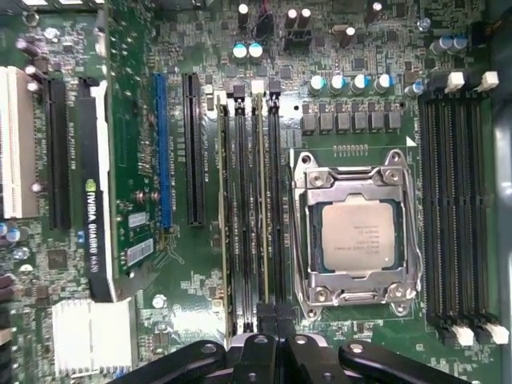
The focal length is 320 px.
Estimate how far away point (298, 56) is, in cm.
19.4
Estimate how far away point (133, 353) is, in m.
0.188
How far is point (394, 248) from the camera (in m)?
0.192
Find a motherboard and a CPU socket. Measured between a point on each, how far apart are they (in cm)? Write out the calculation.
Motherboard: at (132, 231), depth ~ 13.9 cm
CPU socket: at (353, 222), depth ~ 18.8 cm
Offset in the image plane ~ 11.2 cm
Depth offset = 18.8 - 13.9 = 4.9 cm
Distance = sqrt(offset in the image plane**2 + depth offset**2) = sqrt(11.2**2 + 4.9**2) = 12.2 cm
